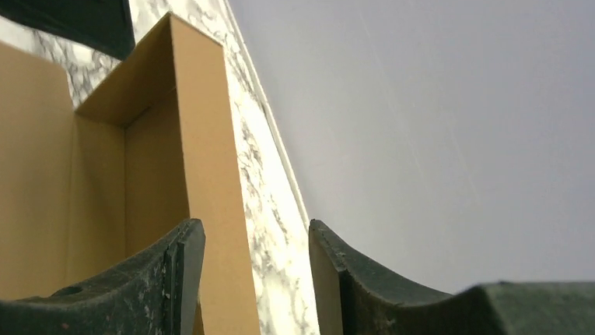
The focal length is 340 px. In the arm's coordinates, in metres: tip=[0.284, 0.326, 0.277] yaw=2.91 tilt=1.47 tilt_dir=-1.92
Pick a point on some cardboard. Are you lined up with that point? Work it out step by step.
Cardboard: at (67, 185)
Going straight down, the gripper lands at: (36, 305)
Gap right in the image ≈ -0.009 m (measured in the arm's xy plane; from this camera angle, the point appears right of the landing spot)
Gap up in the image ≈ 0.117 m
Image right, in the arm's axes = (cos(yaw), sin(yaw)) = (cos(2.91), sin(2.91)) = (-0.973, 0.230)
Image up, in the arm's axes = (-sin(yaw), cos(yaw)) = (-0.230, -0.973)
Move = gap right × image right + gap up × image up = -0.009 × (-0.973, 0.230) + 0.117 × (-0.230, -0.973) = (-0.018, -0.116) m
Goal = tip + move = (0.284, 0.326) + (-0.018, -0.116) = (0.266, 0.210) m
Length of the move = √((-0.018)² + (-0.116)²) = 0.117 m
Lined up (within 0.02 m)? 0.117 ≥ 0.02, so no
